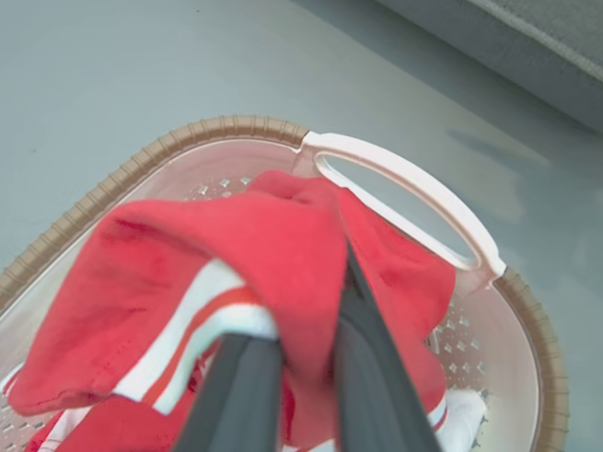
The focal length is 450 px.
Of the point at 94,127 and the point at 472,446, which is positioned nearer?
the point at 472,446

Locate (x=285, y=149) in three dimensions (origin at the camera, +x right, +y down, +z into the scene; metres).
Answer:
(-0.008, -0.040, 0.233)

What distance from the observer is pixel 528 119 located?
432mm

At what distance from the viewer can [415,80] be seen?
0.429 metres

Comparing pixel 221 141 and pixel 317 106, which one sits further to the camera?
pixel 317 106

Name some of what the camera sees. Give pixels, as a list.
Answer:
- red clothing (183,276)
- basket handle (403,184)

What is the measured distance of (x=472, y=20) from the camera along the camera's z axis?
0.339 meters

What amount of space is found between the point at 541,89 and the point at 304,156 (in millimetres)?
252

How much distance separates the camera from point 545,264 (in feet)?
1.275

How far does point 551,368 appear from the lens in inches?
8.05

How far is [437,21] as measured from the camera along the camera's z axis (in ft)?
1.209

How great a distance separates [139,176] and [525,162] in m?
0.351

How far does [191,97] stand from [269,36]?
9.9cm

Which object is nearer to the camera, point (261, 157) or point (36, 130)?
point (261, 157)

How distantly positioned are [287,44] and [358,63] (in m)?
0.070

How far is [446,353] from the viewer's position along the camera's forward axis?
0.272 m

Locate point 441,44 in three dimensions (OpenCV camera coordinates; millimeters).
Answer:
(141, -183, 447)

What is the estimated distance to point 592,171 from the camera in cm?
42.2
